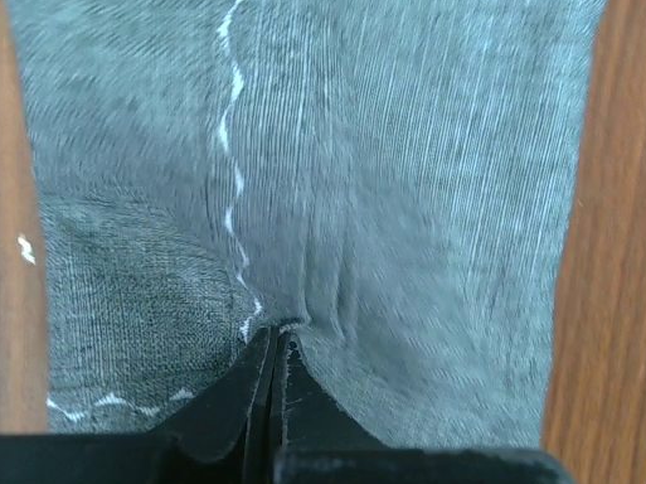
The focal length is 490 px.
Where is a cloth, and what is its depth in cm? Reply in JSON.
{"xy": [398, 182], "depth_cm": 14.9}
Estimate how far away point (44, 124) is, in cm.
13.5
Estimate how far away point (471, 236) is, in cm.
15.6
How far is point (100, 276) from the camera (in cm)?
14.2
